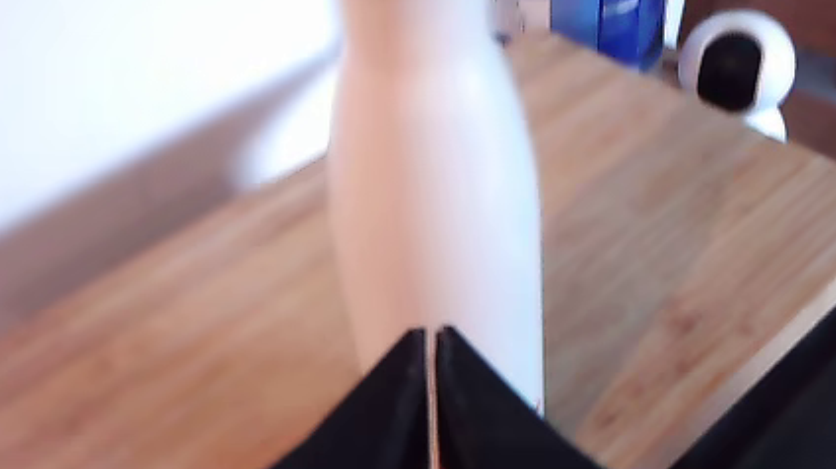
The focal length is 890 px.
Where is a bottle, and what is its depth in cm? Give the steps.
Position in the image: (432, 162)
Edge pixels: (334, 114), (521, 107)
Size in the image = √((521 - 334)² + (114 - 107)²) = 187 px
True size ≈ 5.4 cm
Depth = focal length × true size / size in the image = 890 × 5.4 / 187 = 25.7 cm
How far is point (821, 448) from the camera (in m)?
0.509
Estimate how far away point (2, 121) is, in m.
0.534
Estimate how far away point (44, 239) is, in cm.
59.1
